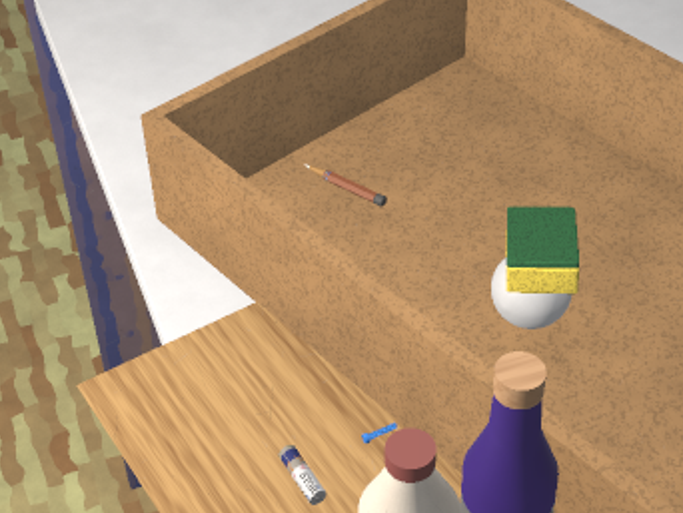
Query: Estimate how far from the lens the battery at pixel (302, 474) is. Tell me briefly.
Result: Looks like 38.9 inches.
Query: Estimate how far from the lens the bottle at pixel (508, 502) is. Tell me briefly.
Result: Looks like 31.9 inches.
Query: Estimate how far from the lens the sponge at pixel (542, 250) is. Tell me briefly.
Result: Looks like 40.3 inches.
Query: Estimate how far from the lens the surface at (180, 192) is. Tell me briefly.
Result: Looks like 45.3 inches.
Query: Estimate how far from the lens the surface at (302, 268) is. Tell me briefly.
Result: Looks like 40.9 inches.
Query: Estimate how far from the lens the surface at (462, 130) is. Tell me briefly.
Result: Looks like 51.1 inches.
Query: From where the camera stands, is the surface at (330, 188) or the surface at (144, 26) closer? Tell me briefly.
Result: The surface at (330, 188), I think.
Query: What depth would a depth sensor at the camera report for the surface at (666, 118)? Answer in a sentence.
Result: It's roughly 47.4 inches from the lens.
